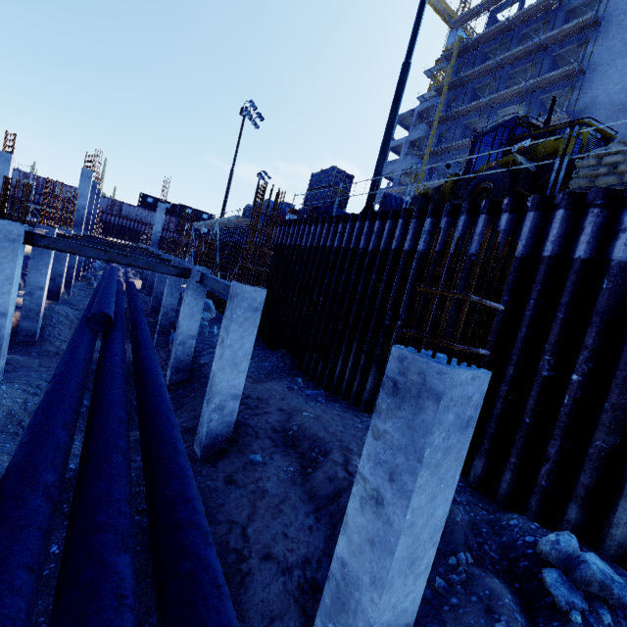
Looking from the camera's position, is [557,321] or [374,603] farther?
[557,321]

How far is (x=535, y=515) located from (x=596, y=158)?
7051 millimetres

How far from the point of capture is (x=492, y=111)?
1321 inches

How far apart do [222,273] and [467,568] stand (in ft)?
71.8

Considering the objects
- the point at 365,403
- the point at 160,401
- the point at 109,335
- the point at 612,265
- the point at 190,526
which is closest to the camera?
the point at 190,526

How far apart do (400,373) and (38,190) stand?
58.2 metres

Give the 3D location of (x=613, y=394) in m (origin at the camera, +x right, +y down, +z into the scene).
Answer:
(4.64, 1.25, 4.84)

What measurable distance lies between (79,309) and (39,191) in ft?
129

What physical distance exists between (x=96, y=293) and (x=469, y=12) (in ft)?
162

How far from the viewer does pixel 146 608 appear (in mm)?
4148

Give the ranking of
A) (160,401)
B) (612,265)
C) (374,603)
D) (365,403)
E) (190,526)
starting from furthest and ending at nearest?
(365,403) → (160,401) → (612,265) → (190,526) → (374,603)

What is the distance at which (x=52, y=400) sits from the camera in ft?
18.6

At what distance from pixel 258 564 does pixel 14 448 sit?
21.1 feet

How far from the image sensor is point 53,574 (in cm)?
453

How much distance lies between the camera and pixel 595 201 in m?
5.43

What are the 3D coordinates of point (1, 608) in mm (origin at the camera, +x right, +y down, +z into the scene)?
(-2549, 2413, 2561)

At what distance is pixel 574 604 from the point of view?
12.1 ft

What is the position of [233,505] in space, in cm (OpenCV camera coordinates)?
(-142, 342, 559)

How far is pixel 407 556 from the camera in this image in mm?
2615

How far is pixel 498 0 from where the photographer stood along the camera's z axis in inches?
1355

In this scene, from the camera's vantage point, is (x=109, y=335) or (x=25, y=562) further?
(x=109, y=335)

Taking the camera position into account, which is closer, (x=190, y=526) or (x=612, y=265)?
(x=190, y=526)

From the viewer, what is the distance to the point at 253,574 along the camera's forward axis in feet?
14.5
